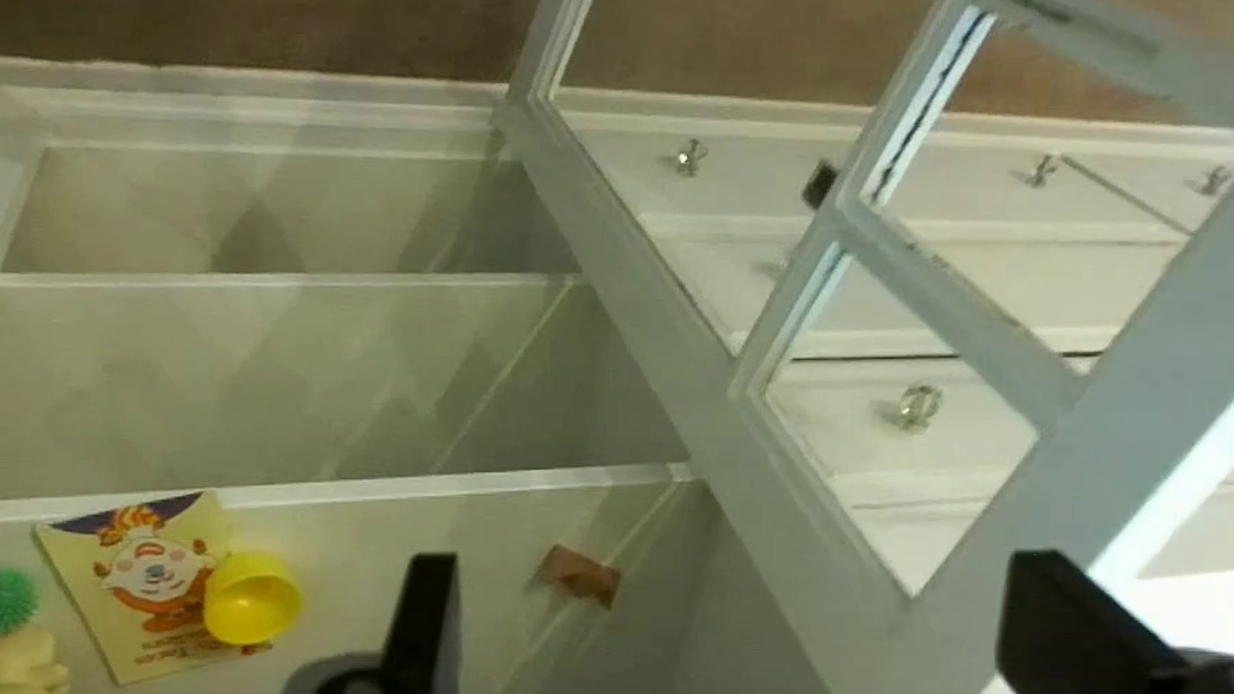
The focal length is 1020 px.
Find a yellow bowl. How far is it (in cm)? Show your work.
Position in the image: (249, 599)
Endpoints: (205, 594), (302, 606)
Apparent span = √((302 − 205)² + (606 − 594)²) = 98 px
Physical span ≈ 5.8 cm
Distance = focal length × physical span / apparent span = 1020 × 5.8 / 98 = 60.4 cm
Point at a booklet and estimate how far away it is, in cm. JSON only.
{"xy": [141, 586], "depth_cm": 63.4}
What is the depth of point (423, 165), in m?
1.116
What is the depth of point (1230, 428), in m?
0.355
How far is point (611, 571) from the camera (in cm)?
73.2
